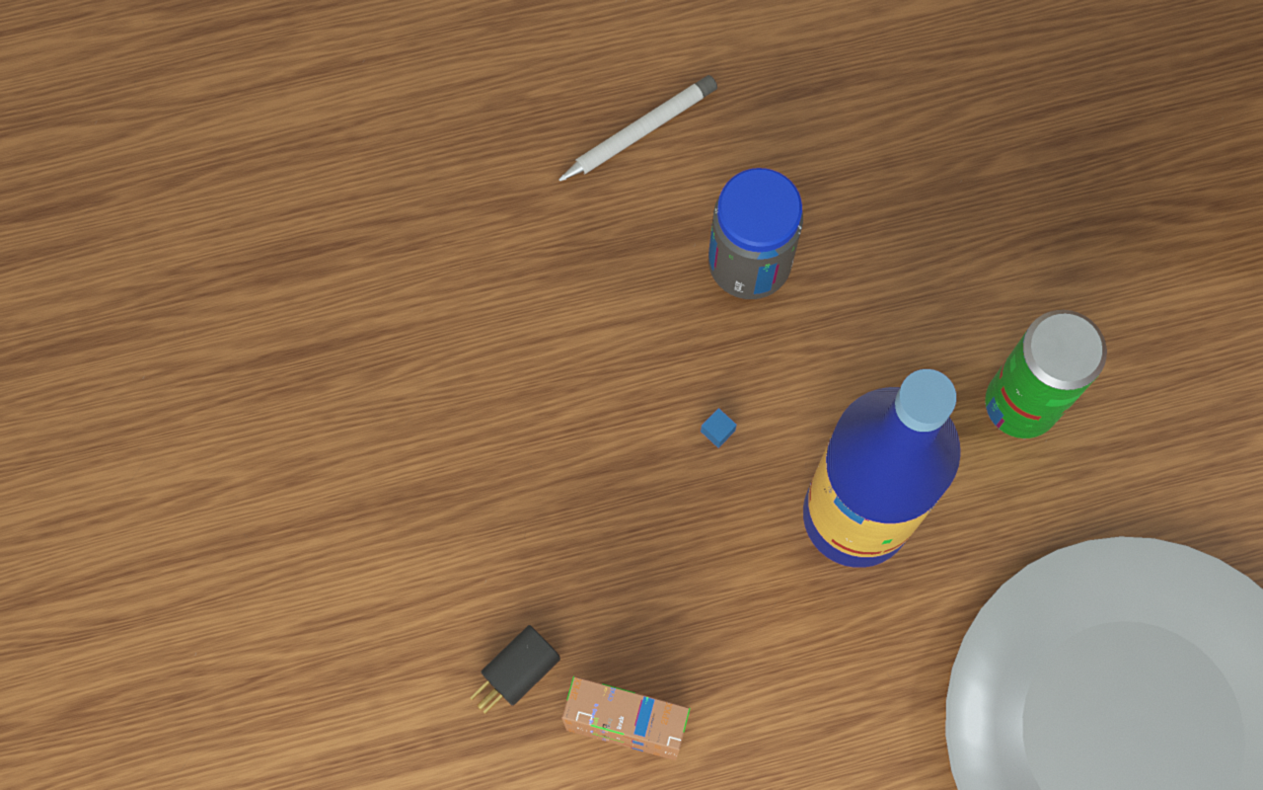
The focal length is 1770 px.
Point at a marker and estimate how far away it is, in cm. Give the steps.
Location: (641, 126)
Edge pixels: (559, 180), (715, 80)
Span in the image = sqrt((715 - 559)^2 + (180 - 80)^2) = 185 px
Physical span ≈ 13.7 cm
Depth = focal length * physical span / span in the image = 1770 * 13.7 / 185 = 131.1 cm
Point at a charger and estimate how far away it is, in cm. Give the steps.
Location: (517, 668)
Edge pixels: (478, 706), (546, 640)
Span in the image = sqrt((546 - 478)^2 + (706 - 640)^2) = 95 px
Physical span ≈ 6.5 cm
Depth = focal length * physical span / span in the image = 1770 * 6.5 / 95 = 121.1 cm
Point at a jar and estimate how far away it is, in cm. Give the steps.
Location: (755, 233)
Edge pixels: (712, 223), (798, 244)
Span in the image = sqrt((798 - 712)^2 + (244 - 223)^2) = 89 px
Physical span ≈ 5.9 cm
Depth = focal length * physical span / span in the image = 1770 * 5.9 / 89 = 117.3 cm
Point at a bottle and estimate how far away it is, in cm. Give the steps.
Location: (883, 470)
Edge pixels: (835, 427), (935, 504)
Span in the image = sqrt((935 - 835)^2 + (504 - 427)^2) = 126 px
Physical span ≈ 7.3 cm
Depth = focal length * physical span / span in the image = 1770 * 7.3 / 126 = 102.5 cm
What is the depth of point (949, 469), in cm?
103.1
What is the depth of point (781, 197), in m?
1.173
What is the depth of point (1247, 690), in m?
1.187
